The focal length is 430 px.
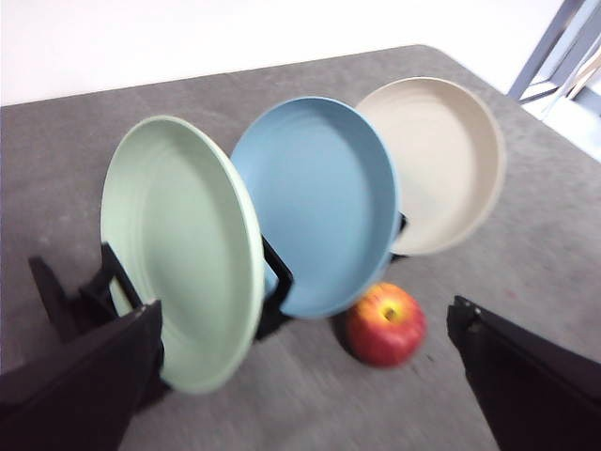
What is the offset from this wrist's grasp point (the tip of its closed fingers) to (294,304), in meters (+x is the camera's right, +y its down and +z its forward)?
(-0.012, 0.048, 0.269)

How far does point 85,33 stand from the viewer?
21.15 inches

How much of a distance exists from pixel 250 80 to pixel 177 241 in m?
0.450

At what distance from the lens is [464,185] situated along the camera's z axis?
1.563 feet

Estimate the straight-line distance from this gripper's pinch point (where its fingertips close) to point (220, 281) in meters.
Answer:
0.195

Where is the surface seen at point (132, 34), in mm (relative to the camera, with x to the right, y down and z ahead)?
(-235, -259, 578)

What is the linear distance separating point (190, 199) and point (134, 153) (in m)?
0.063

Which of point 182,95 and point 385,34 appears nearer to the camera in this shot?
point 182,95

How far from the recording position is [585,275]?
57.6 centimetres

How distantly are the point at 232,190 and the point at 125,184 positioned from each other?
0.134 metres

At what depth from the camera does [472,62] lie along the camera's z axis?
122.5 cm

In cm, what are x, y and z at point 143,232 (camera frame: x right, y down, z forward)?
(-14.2, 0.6, 37.0)

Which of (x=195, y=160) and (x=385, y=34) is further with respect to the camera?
(x=385, y=34)

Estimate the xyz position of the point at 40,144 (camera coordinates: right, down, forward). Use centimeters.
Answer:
(-31.5, -9.7, 50.6)

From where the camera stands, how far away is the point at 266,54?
29.68 inches

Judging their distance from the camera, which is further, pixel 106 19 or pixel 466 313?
pixel 106 19

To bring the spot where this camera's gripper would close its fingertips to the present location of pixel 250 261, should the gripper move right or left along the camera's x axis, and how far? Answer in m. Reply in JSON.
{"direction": "left", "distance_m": 0.036}

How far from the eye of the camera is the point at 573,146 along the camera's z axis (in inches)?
32.22

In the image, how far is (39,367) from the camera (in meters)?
0.089

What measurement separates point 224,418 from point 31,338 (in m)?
0.176

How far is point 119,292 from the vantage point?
36.7 centimetres

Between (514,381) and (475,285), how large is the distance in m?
0.449

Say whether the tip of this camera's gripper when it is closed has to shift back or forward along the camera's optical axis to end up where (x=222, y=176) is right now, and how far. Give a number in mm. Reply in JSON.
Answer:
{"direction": "forward", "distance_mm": 158}

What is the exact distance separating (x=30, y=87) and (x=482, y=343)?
62.3 centimetres

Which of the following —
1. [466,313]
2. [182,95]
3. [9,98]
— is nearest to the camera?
[466,313]

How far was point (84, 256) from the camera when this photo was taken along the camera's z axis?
423 millimetres

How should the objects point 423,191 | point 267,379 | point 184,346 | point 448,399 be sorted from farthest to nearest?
point 423,191 → point 448,399 → point 267,379 → point 184,346
